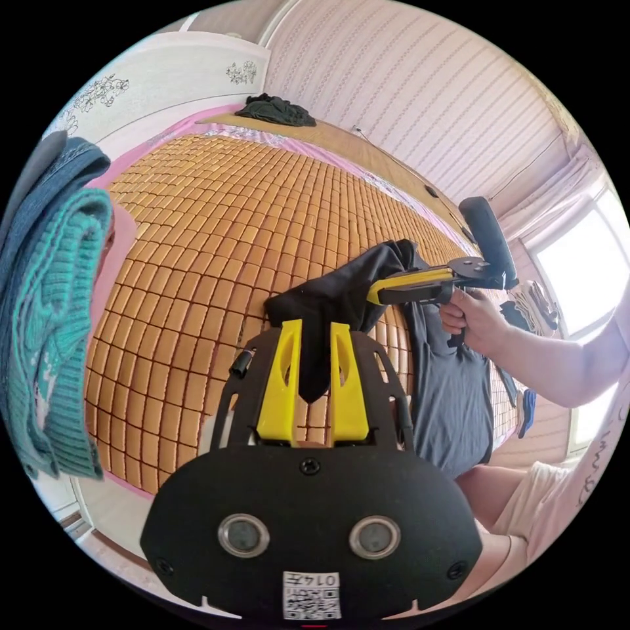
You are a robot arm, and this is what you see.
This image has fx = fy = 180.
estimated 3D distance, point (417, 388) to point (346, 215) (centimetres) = 44.7
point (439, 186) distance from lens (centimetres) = 142.2
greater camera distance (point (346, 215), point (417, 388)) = point (346, 215)
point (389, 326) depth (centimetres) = 34.8
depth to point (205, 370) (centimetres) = 20.6
